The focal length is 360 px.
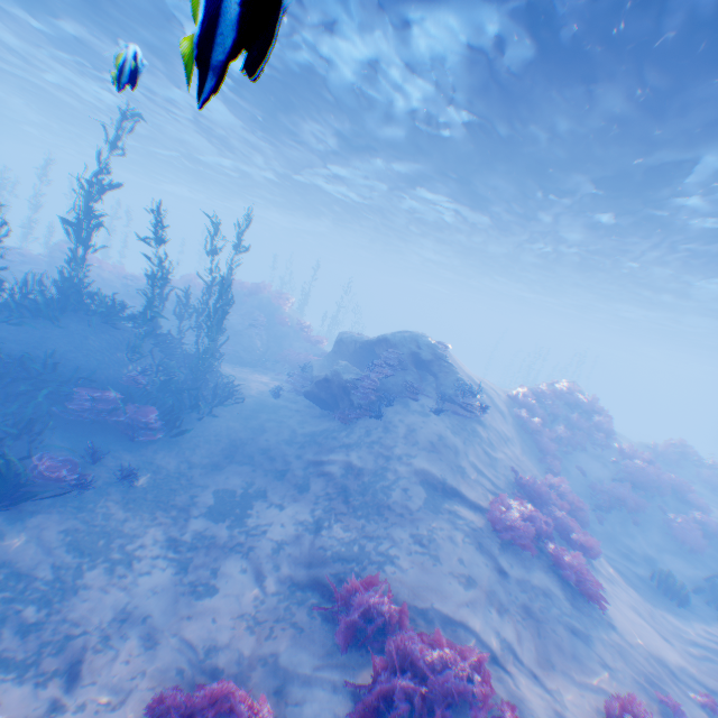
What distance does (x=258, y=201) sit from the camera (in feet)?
128

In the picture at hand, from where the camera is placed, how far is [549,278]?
32938mm

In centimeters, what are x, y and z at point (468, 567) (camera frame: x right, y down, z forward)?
(250, 476, 820)

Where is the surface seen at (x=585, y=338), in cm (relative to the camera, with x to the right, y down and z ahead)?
(4597, -422, 7300)

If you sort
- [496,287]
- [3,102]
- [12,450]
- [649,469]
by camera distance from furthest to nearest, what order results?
1. [496,287]
2. [3,102]
3. [649,469]
4. [12,450]

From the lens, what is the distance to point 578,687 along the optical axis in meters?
6.54

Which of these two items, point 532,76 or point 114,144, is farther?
point 114,144

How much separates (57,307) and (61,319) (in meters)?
0.61

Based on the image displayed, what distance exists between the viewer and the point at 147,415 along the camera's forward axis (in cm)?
1048

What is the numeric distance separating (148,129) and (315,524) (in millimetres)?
30406

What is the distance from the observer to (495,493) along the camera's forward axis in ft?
36.7

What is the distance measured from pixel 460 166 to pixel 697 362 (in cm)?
6495

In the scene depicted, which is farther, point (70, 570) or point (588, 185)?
point (588, 185)

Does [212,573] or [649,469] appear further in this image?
[649,469]

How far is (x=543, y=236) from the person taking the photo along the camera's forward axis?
73.8ft

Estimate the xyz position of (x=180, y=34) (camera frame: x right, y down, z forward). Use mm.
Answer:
(-6667, -12100, 13375)

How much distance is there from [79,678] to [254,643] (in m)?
2.61

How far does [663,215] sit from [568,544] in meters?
14.4

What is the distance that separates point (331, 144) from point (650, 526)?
888 inches

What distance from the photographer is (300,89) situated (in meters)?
14.5

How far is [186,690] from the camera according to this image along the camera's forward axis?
16.4 ft

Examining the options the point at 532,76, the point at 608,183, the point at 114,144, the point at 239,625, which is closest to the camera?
the point at 239,625

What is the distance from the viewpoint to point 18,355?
32.5ft
